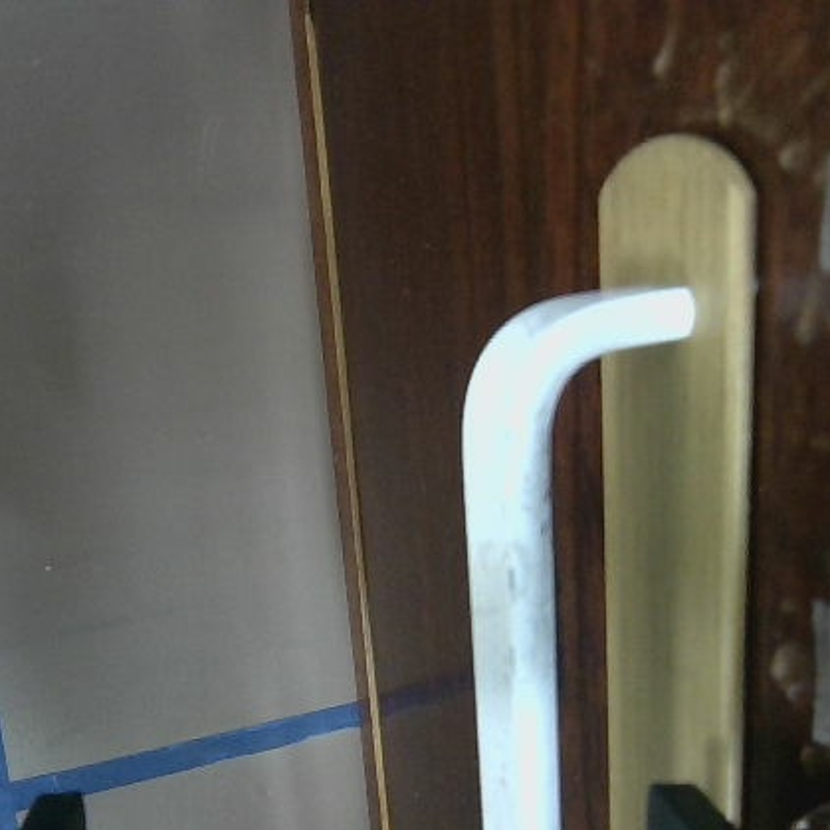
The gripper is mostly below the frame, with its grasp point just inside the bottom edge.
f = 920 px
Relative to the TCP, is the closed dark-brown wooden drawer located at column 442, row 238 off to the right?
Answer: yes
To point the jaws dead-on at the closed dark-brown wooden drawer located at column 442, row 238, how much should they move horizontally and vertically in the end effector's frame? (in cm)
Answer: You'd move 2.1 cm to the right and 10.5 cm up.
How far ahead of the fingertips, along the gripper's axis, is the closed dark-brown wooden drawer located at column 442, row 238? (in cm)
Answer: 5.5 cm or so.
